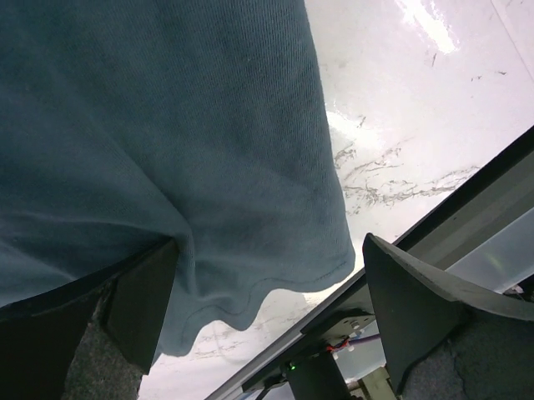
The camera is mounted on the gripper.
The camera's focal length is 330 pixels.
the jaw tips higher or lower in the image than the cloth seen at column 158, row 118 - Lower
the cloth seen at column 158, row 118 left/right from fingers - Left by 3 centimeters
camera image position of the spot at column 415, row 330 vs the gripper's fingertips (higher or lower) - Lower
